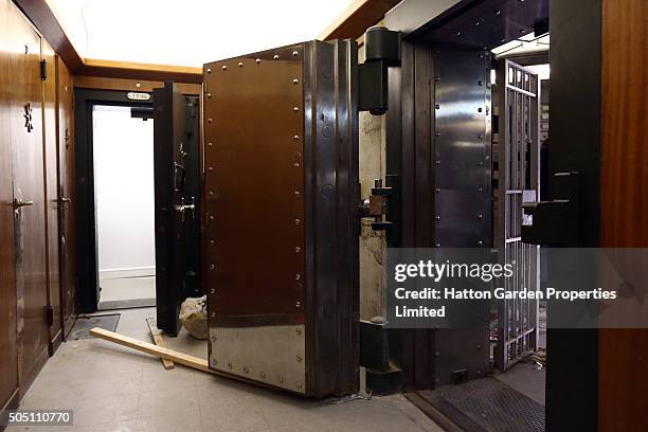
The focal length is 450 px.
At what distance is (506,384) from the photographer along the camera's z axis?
2342 mm

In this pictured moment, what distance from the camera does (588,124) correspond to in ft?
3.79

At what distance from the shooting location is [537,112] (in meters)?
2.86

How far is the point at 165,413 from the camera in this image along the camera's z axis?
2.00 m

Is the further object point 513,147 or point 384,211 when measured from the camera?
point 513,147

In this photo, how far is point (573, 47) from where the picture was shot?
1186 millimetres

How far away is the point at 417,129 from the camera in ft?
6.95

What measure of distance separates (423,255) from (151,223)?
14.9ft

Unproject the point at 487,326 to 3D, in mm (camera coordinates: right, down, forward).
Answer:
(872, 590, 2391)

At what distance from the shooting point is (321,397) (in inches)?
80.7

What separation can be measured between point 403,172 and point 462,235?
1.55 ft

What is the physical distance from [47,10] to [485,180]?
96.0 inches

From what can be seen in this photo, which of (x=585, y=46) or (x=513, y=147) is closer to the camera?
(x=585, y=46)

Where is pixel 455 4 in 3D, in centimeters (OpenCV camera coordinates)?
(51, -82, 175)

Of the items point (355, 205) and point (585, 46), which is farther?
point (355, 205)

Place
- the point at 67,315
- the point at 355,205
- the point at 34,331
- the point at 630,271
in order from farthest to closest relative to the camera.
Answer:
the point at 67,315 → the point at 34,331 → the point at 355,205 → the point at 630,271

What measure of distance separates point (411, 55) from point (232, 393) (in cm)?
184

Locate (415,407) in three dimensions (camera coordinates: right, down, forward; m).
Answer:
(0.42, 0.87, 2.05)

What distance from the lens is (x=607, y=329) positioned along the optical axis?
112cm

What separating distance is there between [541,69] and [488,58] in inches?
89.3

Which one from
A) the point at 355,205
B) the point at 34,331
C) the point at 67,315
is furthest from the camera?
the point at 67,315

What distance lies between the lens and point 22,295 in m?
2.22

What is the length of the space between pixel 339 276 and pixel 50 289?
190 centimetres
